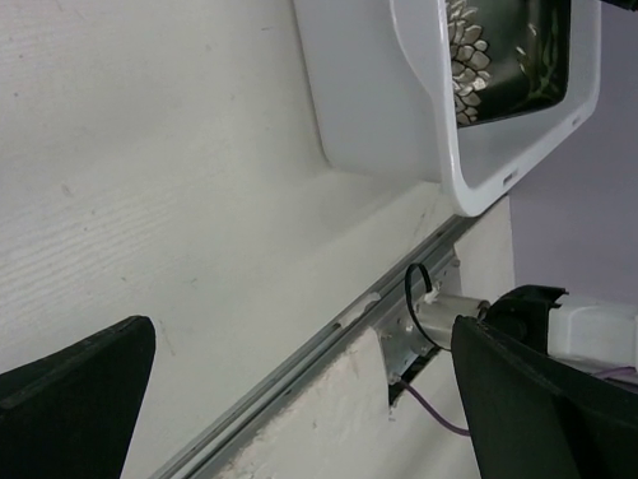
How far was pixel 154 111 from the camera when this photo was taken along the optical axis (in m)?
0.331

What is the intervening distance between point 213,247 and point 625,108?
0.596 m

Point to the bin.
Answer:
(470, 176)

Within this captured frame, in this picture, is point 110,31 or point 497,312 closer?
point 110,31

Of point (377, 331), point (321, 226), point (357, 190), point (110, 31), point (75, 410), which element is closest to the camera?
point (75, 410)

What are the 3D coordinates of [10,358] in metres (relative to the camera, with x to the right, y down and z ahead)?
(-0.172, 0.067, 0.273)

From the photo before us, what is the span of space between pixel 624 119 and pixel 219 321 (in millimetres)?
609

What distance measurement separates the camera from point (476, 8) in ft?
1.354

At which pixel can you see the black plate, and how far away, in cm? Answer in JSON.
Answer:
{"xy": [508, 36], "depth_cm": 42.6}

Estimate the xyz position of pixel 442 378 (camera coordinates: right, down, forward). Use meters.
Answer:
(0.177, 0.200, 0.701)

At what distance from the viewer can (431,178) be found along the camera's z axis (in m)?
0.378

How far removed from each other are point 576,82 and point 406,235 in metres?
0.297

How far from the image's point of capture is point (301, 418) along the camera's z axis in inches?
18.25

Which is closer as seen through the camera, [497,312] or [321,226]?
[321,226]

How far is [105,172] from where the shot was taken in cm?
30.9

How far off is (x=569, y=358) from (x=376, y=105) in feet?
1.056

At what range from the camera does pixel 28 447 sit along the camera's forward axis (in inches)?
3.33

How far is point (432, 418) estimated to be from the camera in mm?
688

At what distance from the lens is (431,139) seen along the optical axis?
36.0 centimetres
